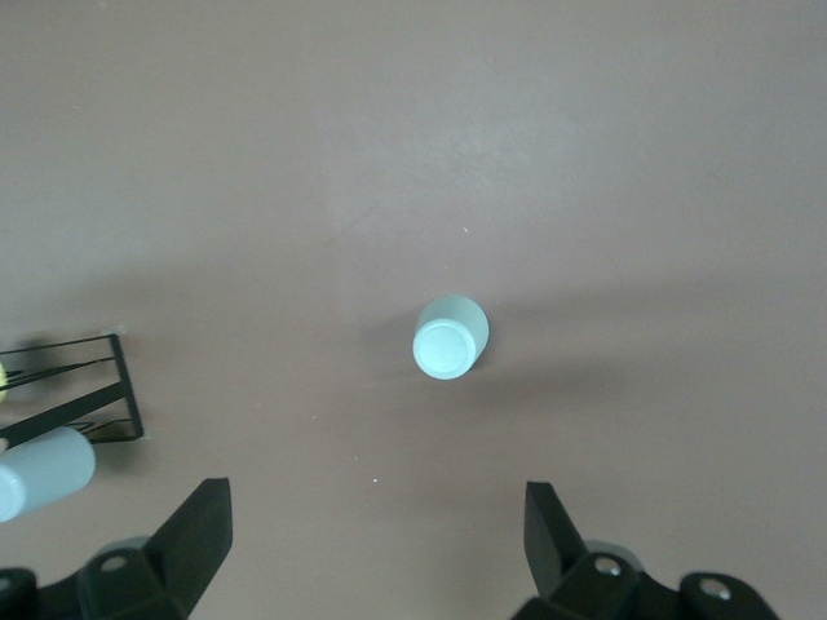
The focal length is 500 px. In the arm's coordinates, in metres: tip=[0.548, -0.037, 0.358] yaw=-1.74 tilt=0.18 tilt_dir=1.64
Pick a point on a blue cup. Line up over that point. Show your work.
Blue cup: at (452, 328)
Spot straight below the gripper: (456, 330)
Offset right in the picture ≈ -0.003 m
Offset up in the picture ≈ 0.001 m
Picture right, in the arm's axes = (cos(yaw), sin(yaw)) = (cos(-1.74), sin(-1.74)) = (-0.168, -0.986)
Picture up, in the arm's axes = (-sin(yaw), cos(yaw)) = (0.986, -0.168)
Move = offset right · picture right + offset up · picture up = -0.003 · (-0.168, -0.986) + 0.001 · (0.986, -0.168) = (0.001, 0.003) m
New position = tip + move = (0.548, -0.037) + (0.001, 0.003) = (0.549, -0.034) m
Distance to move = √(0.001² + 0.003²) = 0.003 m
Lined up before the move (within 0.02 m)? 0.003 < 0.02, so yes
